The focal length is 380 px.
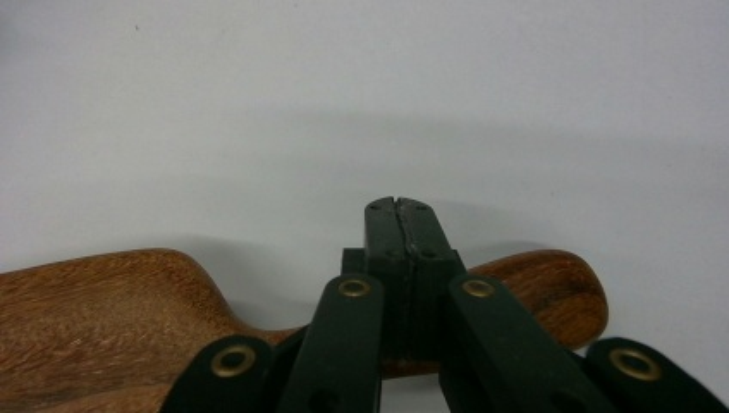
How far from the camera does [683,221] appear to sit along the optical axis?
12.5 cm

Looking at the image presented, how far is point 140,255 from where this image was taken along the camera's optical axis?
0.293 feet

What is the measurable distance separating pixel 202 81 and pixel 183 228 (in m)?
0.069

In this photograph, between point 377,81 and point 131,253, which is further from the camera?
point 377,81

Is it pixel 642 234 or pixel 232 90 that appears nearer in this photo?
pixel 642 234

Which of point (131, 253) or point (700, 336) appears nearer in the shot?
point (131, 253)

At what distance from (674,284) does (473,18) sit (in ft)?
0.420

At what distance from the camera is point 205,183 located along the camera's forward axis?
5.87 inches

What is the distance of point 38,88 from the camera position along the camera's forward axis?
177 millimetres

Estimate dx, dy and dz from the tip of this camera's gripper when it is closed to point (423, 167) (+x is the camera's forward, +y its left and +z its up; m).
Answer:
(0.029, -0.014, 0.021)

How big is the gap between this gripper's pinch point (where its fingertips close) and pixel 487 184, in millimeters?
46

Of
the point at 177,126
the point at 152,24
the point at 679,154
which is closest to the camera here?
the point at 679,154

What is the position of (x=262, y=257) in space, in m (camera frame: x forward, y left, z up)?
(0.136, 0.037, -0.019)

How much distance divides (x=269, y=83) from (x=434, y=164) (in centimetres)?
8.1

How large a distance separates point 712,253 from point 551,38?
99mm

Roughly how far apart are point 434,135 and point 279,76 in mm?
73

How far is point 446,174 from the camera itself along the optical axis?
140mm

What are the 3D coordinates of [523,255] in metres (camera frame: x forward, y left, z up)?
(0.094, -0.040, -0.012)

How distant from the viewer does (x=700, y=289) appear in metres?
0.117

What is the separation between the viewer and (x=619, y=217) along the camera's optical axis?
12.8 cm

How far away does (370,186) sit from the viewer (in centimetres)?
14.1

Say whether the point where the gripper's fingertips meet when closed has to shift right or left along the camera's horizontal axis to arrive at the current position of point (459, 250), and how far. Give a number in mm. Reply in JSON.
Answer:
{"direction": "right", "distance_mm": 24}

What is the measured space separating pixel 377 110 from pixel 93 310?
11.4 cm

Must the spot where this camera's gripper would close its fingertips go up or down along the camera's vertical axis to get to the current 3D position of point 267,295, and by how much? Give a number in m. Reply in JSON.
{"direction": "down", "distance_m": 0.025}

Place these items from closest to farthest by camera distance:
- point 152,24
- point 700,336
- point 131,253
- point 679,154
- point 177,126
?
point 131,253 < point 700,336 < point 679,154 < point 177,126 < point 152,24

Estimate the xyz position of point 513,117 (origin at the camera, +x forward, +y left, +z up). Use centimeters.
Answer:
(14.5, -5.8, 3.4)

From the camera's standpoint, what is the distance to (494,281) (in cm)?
7.3
